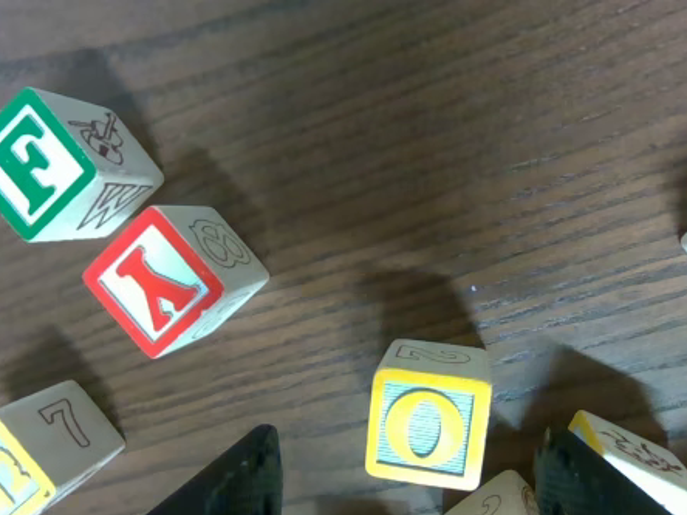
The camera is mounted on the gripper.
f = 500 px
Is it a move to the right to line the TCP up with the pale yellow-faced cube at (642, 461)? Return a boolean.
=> true
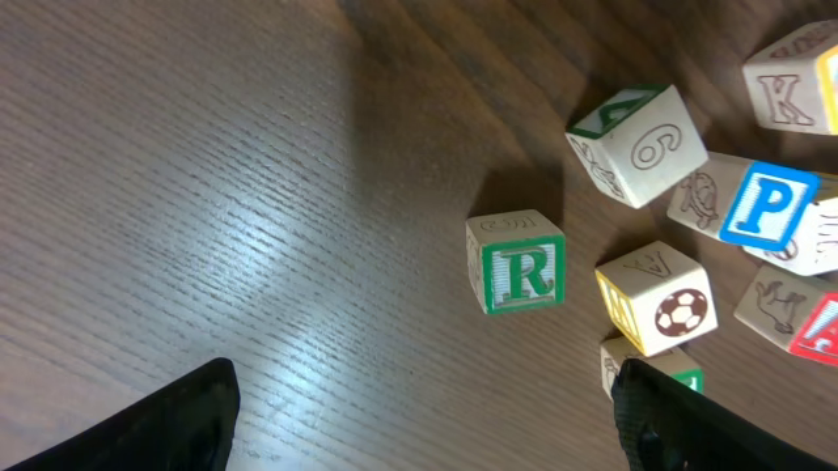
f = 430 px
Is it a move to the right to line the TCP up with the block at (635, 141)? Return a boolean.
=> true
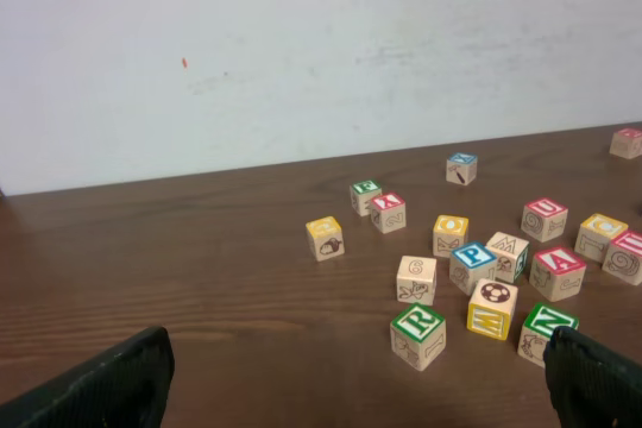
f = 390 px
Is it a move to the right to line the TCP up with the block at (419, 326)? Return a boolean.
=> true
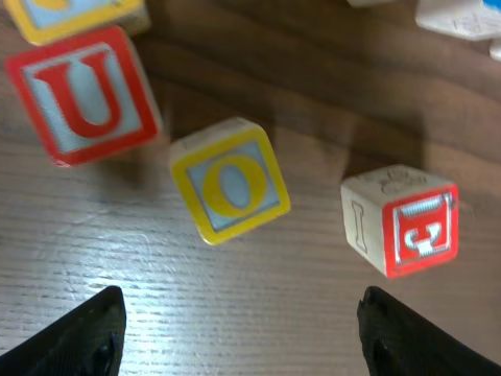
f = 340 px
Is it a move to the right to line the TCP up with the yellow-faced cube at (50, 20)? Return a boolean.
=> false
